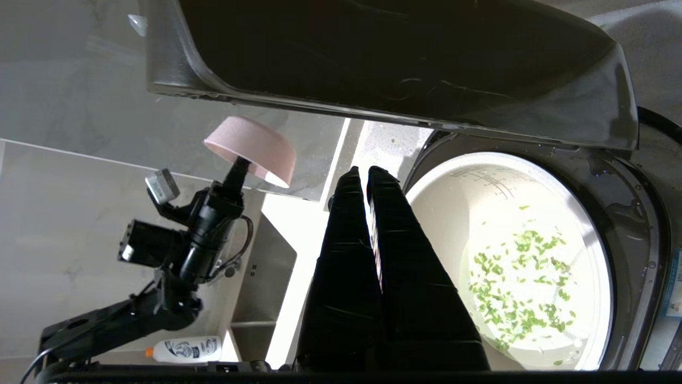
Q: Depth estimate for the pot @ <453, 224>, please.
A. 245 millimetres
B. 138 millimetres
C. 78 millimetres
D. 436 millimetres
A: D
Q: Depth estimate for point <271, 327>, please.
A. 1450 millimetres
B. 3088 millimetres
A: A
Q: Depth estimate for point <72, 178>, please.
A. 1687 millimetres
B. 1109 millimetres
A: B
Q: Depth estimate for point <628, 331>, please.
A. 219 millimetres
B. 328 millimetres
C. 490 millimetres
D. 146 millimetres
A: A
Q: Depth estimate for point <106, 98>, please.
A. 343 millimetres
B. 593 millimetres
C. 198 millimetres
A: B
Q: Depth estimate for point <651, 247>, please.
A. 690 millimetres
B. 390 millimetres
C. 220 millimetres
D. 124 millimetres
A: C
